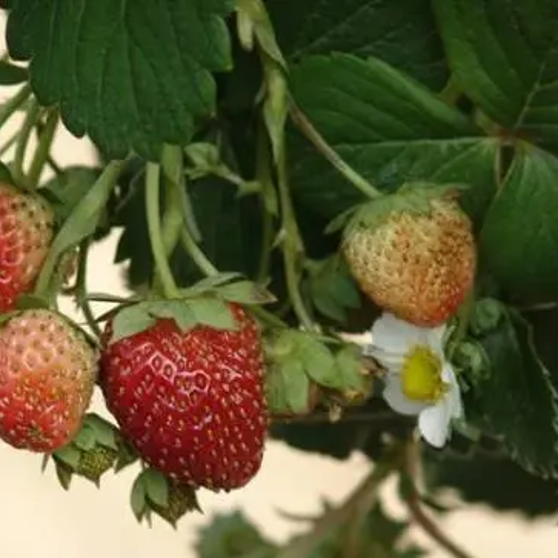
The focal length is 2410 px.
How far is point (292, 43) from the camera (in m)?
0.518
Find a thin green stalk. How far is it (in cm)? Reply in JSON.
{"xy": [292, 248], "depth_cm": 50.1}
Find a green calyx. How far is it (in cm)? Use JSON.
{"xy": [191, 308], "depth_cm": 46.7}
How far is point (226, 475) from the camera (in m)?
0.473
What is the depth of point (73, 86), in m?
0.472
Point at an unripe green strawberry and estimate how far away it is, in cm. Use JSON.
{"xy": [412, 254], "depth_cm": 47.3}
